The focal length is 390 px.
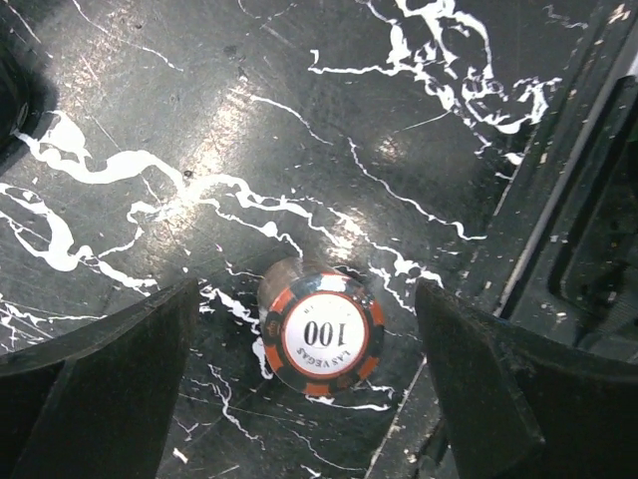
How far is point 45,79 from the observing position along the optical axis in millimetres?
168

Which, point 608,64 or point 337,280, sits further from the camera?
point 608,64

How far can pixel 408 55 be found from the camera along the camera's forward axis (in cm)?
19.6

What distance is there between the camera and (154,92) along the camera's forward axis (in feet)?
0.577

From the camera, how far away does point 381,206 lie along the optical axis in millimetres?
196

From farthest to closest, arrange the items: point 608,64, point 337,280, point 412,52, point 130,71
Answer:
point 608,64 → point 412,52 → point 130,71 → point 337,280

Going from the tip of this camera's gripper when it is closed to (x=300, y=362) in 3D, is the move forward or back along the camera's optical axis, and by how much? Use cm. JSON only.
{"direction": "back", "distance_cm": 2.6}

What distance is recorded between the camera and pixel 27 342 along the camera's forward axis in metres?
0.170

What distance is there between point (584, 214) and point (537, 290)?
0.050 m

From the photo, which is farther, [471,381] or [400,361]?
[400,361]

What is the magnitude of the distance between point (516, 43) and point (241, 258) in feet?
0.604

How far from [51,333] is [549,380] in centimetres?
18.9

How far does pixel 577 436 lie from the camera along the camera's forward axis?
0.202 ft

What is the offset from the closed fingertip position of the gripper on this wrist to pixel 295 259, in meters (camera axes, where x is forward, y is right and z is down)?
(0.029, -0.005, -0.010)

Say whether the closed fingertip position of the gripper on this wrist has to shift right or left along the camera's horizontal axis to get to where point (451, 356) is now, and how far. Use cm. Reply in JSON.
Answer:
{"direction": "right", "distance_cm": 4.2}

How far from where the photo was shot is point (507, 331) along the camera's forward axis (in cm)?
9.5

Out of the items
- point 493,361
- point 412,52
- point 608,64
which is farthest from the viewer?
point 608,64

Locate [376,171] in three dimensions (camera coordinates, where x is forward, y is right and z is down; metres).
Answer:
(0.195, 0.032, -0.036)

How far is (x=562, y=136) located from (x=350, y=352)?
182 mm

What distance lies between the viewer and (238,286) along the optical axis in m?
0.185

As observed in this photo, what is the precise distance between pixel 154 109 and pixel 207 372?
12.4cm

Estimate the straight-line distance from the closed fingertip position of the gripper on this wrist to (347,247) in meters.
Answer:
0.051

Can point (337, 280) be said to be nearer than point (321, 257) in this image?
Yes

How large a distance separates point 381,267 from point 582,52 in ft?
0.546

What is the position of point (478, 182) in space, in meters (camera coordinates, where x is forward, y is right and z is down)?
(0.205, 0.088, -0.032)

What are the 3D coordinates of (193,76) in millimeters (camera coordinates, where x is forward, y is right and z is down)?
(179, -54, -77)

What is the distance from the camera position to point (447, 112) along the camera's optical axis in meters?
0.201
